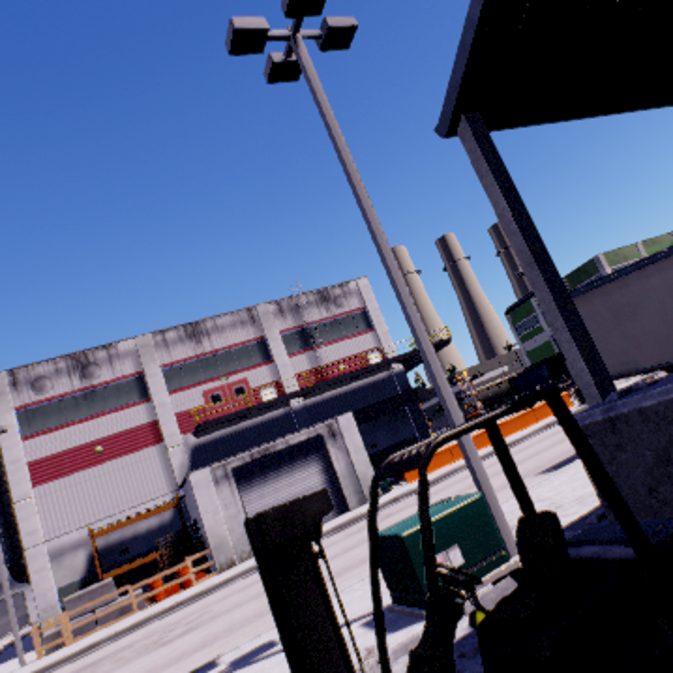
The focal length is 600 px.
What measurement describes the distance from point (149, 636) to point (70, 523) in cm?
1781

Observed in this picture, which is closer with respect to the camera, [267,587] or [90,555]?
[267,587]

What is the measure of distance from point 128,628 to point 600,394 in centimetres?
2414

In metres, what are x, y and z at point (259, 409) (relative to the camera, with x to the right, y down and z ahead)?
(-4.47, 4.31, 38.67)

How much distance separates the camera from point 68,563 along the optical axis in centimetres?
3675

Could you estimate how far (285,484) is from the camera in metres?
33.2

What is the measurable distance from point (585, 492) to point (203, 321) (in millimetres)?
34707

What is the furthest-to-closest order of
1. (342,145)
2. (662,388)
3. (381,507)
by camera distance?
1. (381,507)
2. (342,145)
3. (662,388)

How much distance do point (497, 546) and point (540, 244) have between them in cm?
439

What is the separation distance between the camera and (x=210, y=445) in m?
40.5

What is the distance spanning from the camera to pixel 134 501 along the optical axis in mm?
38436

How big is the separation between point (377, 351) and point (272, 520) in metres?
42.4

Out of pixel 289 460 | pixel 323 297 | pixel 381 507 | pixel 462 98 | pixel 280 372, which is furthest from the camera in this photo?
pixel 323 297

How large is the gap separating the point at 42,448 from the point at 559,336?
123ft

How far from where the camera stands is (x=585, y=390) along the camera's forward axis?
20.6 feet

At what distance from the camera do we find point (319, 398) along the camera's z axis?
142ft

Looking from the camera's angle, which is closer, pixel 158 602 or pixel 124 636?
pixel 124 636

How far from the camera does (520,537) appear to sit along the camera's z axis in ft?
13.1

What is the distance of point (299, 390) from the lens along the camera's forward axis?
39.7 meters

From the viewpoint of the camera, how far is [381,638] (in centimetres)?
385

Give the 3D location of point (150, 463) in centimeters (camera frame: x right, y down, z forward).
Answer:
(-1088, 745, 3927)

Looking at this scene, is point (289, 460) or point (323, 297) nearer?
point (289, 460)

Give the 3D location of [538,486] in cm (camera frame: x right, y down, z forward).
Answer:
(478, 347, 1394)
